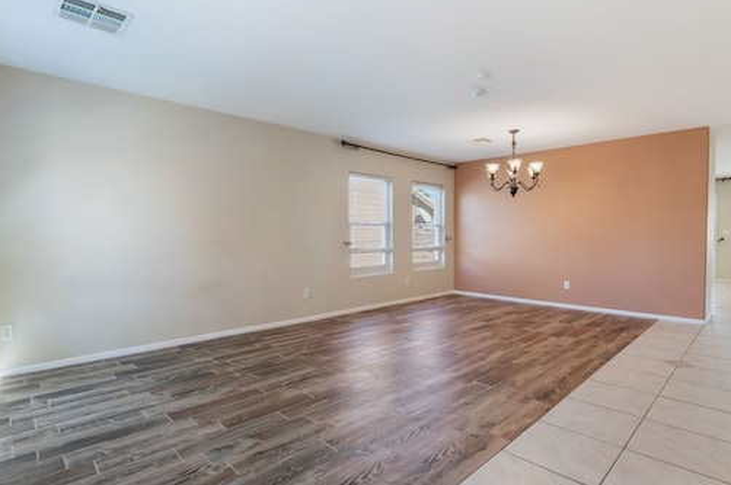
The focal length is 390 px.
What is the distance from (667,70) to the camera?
3.06 meters

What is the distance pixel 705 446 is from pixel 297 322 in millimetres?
4074

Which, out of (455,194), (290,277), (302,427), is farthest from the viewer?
(455,194)

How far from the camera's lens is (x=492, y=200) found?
6839mm

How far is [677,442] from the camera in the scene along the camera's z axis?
2073 millimetres

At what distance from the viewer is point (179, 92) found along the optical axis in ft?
12.6

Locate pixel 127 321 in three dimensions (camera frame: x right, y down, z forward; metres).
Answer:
(-2.27, 0.76, 3.88)

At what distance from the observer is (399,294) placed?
6.50 meters

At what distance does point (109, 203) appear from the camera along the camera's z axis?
3763mm

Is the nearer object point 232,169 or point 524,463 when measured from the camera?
point 524,463

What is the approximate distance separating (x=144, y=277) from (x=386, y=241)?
3450mm

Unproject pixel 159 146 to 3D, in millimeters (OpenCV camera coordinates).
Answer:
(-2039, -956, 4030)

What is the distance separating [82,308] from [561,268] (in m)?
6.07

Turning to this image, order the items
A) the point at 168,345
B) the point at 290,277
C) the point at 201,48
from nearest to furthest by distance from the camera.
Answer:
the point at 201,48
the point at 168,345
the point at 290,277

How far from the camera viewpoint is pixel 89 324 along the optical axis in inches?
145

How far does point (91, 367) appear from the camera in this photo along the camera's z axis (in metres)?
3.51

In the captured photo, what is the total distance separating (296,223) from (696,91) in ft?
14.5

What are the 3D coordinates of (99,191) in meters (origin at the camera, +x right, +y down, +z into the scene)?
(-2.41, -0.46, 3.71)

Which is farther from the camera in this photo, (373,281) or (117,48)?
(373,281)

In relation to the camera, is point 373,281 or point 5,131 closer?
point 5,131

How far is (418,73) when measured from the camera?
324cm

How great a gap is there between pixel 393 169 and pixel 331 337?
304 cm

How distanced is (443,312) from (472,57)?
3.68m
